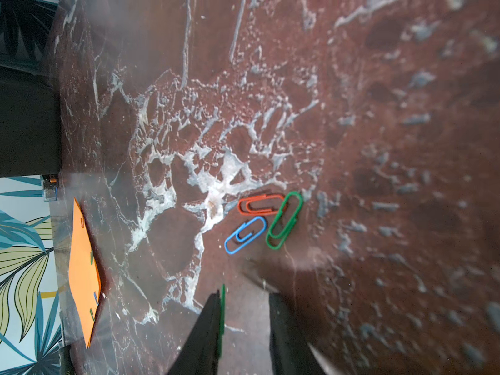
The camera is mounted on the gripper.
If the green paperclip at 283,235 is towed to the left on screen, is it being pulled toward the orange document at 85,282?
yes
From the camera's view, is it untrue that the orange document at 85,282 is not to the right of the blue paperclip at 252,236?
no
Reading the photo as a north-up map, which of the orange document at 85,282 or the red paperclip at 262,211 would you reach first when walking in from its southern edge?
the orange document
Leaving out the nearer of the blue paperclip at 252,236 and the orange document at 85,282 to the camera, is the blue paperclip at 252,236 the one left?
no
